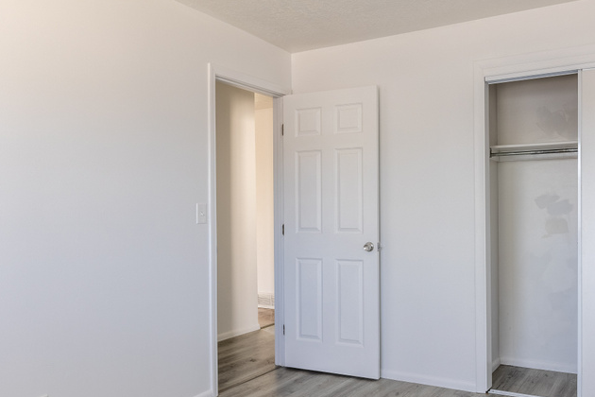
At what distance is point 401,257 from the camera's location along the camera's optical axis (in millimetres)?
3922

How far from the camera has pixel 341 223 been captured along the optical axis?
13.4ft

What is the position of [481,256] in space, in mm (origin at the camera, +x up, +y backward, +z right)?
(-387, -3581, 1224)

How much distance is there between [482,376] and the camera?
3562 mm

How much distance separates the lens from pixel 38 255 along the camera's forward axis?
8.70ft

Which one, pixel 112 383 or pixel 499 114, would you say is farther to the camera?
pixel 499 114

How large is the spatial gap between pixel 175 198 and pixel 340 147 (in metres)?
1.32

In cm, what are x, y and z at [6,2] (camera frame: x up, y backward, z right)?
(87, -259, -129)

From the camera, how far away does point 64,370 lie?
9.04ft

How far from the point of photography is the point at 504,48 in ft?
11.6

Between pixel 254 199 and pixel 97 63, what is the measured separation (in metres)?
2.94

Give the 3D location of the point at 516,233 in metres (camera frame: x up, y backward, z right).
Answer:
(-0.27, -4.14, 1.69)

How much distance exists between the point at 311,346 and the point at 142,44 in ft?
7.94

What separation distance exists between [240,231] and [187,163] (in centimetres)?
221

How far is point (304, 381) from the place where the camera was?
155 inches

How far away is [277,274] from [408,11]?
218cm

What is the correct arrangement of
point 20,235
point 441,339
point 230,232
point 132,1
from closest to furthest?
point 20,235 → point 132,1 → point 441,339 → point 230,232

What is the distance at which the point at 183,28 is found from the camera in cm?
345

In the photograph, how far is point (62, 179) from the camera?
109 inches

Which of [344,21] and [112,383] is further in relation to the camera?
[344,21]

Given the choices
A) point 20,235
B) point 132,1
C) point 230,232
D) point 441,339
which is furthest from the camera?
point 230,232

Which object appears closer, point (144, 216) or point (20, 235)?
point (20, 235)

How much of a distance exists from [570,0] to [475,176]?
121cm
